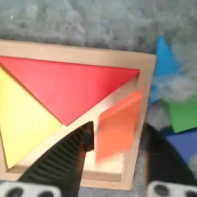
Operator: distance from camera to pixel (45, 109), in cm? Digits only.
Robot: 14.2
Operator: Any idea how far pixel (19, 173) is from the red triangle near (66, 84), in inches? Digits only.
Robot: 3.8
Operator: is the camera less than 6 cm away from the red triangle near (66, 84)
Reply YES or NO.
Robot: NO
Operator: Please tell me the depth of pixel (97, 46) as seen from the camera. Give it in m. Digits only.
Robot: 0.129
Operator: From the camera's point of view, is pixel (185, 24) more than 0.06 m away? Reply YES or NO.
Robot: YES
